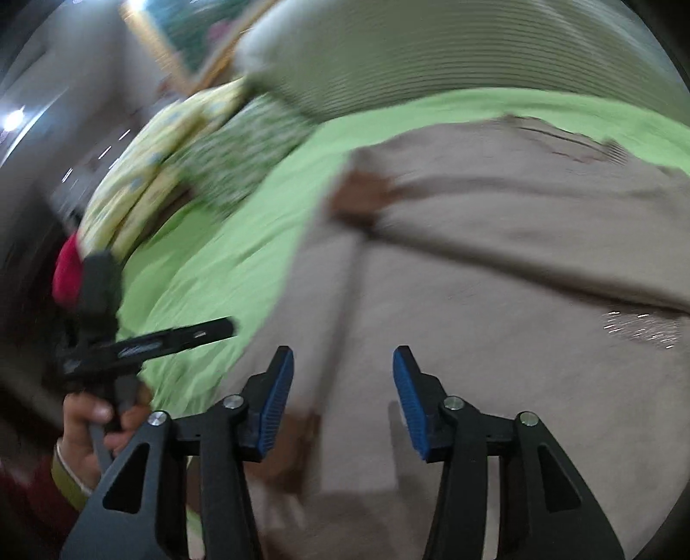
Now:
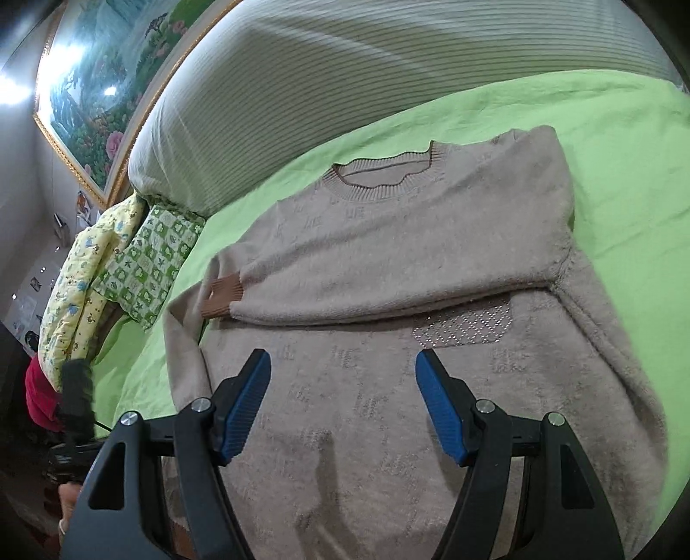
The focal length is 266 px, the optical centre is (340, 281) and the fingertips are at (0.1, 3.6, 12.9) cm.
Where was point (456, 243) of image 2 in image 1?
[643, 246]
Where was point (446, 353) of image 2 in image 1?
[629, 344]
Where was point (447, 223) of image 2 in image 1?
[633, 223]
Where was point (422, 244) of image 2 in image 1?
[612, 232]
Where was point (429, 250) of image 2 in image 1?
[619, 241]
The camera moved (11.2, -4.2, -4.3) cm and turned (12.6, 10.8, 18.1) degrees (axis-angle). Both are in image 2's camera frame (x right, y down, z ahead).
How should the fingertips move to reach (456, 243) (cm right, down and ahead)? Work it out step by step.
Same point in image 1: (643, 246)
Lens distortion: too large to triangulate
Estimated depth ≈ 19.1 cm
Right of the camera ≈ 9.0 cm
Down from the camera ≈ -3.0 cm
From the fingertips = (right, down, depth) - fingertips = (9.0, -3.0, 19.1) - (0.1, 3.6, 12.9) = (8.9, -6.6, 6.2) cm
Between the fingers? no
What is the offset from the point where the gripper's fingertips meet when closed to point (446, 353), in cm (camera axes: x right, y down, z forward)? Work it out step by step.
Same point in image 1: (629, 344)
Lens distortion: too large to triangulate
Estimated depth ≈ 15.9 cm
Right of the camera ≈ 6.9 cm
Down from the camera ≈ 4.7 cm
From the fingertips = (right, down, depth) - fingertips = (6.9, 4.7, 15.9) - (0.1, 3.6, 12.9) = (6.8, 1.1, 3.0) cm
Between the fingers? no
